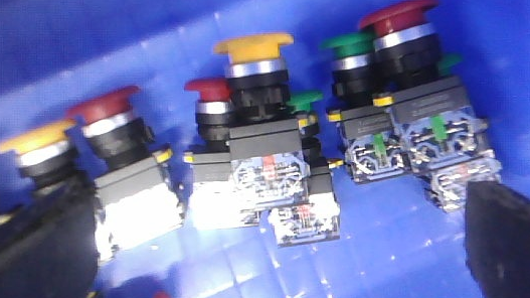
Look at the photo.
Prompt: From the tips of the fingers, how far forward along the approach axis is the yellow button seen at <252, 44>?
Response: 4.4in

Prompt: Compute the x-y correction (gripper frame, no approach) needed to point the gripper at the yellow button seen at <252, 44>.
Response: 0.4in left, 0.9in up

